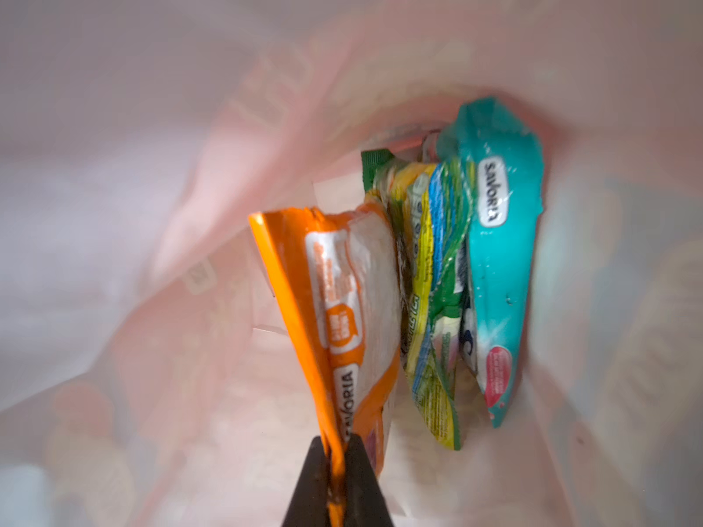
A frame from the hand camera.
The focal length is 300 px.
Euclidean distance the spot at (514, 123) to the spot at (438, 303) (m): 0.07
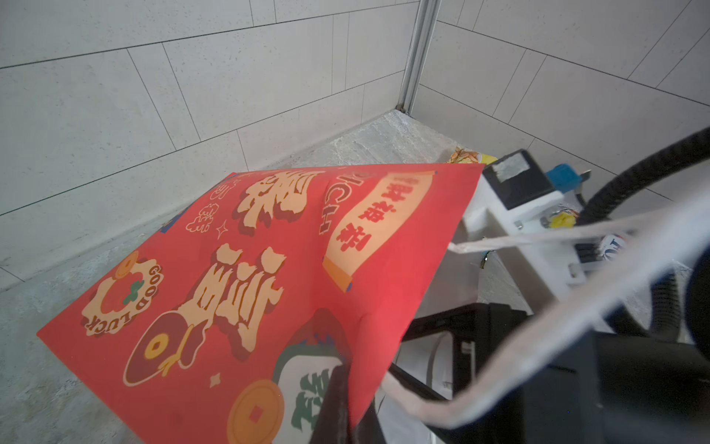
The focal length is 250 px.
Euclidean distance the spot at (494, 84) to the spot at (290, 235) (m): 0.63
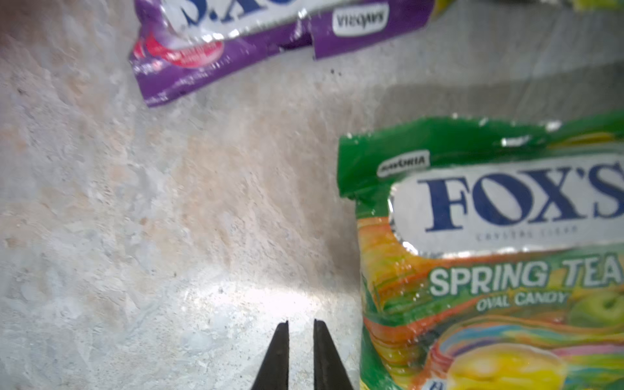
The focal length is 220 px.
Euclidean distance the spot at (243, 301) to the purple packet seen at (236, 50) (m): 0.13
